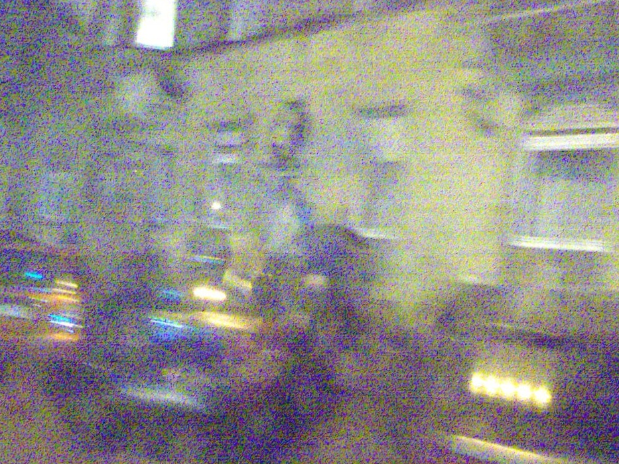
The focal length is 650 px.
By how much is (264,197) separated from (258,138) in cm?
111

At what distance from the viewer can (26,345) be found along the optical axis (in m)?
6.45

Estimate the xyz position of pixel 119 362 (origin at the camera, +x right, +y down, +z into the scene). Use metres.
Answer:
(-1.36, 0.91, 4.72)

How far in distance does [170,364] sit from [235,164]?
31.9 ft

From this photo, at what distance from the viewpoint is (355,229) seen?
37.8 ft

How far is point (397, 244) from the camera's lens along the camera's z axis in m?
10.5

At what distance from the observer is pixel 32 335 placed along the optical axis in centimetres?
653

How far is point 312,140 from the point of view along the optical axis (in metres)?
13.9

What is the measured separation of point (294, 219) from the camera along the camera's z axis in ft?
44.7

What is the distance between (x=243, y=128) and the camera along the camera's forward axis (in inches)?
540

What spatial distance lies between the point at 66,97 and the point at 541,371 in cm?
1908

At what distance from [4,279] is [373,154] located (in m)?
6.50

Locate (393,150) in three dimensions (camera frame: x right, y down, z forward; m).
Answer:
(1.43, -1.32, 11.08)

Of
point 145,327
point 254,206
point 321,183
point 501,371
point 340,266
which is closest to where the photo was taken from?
point 501,371

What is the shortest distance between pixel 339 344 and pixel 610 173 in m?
4.48

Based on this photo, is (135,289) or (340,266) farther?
(340,266)

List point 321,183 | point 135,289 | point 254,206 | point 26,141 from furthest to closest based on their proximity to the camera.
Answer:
point 26,141, point 254,206, point 321,183, point 135,289

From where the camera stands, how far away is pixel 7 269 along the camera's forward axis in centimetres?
707

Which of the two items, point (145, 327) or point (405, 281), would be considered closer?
point (145, 327)

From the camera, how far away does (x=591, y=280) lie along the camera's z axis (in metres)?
8.24

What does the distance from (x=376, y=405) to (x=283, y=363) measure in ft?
8.38

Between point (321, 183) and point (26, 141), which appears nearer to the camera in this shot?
point (321, 183)

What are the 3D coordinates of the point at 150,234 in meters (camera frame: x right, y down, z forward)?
(-3.67, 0.08, 15.51)
